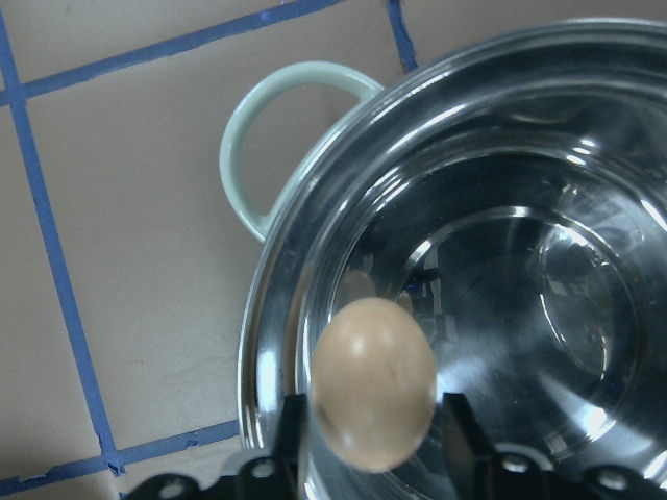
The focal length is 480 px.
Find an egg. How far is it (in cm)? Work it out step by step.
Position in the image: (371, 398)
Edges: (369, 471), (375, 298)
Size in pixels = sqrt((375 - 369)**2 + (471 - 298)**2) = 173 px
Actual size ~ 5.4 cm
Distance from the camera = focal length * actual size / size in pixels = 480 * 5.4 / 173 = 15.0 cm
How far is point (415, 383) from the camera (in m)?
0.15
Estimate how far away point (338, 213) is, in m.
0.18
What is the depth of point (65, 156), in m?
0.31
